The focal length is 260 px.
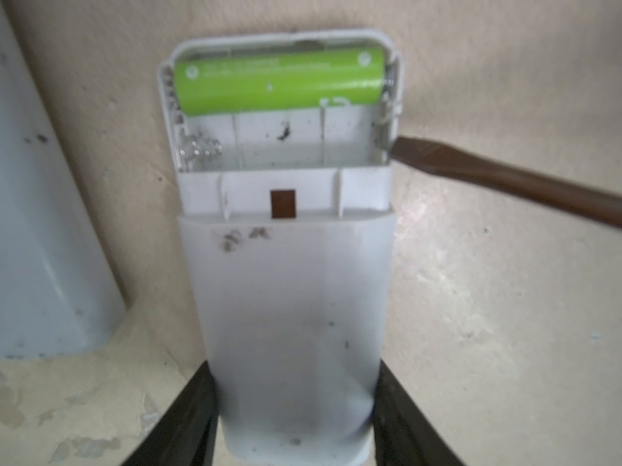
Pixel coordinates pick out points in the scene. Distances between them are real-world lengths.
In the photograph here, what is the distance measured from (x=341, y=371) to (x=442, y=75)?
0.251 feet

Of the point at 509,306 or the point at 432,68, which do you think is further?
the point at 509,306

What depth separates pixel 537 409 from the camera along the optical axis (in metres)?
0.113

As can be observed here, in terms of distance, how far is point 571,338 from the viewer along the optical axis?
99mm

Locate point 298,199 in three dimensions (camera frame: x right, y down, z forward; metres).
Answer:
(-0.003, -0.007, 0.061)

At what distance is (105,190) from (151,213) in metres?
0.014

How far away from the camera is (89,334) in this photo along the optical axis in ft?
0.232

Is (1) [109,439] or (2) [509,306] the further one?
(1) [109,439]

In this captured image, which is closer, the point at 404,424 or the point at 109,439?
the point at 404,424

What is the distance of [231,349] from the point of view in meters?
0.073

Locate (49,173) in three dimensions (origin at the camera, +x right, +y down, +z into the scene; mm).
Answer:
(-62, -13, 57)

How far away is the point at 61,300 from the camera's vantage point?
0.065m

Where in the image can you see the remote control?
(287, 282)

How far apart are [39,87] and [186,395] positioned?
8.6 cm

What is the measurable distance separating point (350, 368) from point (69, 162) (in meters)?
0.095

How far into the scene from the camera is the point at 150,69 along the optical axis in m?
0.060

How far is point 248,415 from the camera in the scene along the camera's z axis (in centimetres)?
8.2

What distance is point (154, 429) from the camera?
0.206ft
